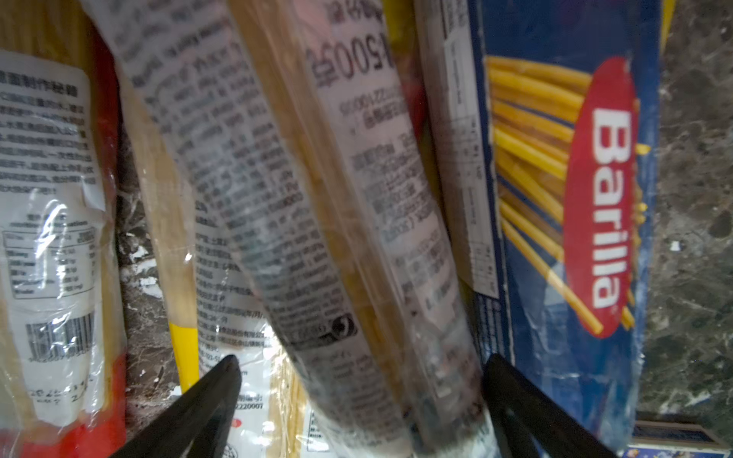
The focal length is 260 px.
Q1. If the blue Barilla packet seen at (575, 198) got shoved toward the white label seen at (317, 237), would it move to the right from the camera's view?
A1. no

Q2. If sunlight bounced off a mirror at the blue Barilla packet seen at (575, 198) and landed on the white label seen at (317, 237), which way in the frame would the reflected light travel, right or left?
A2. left

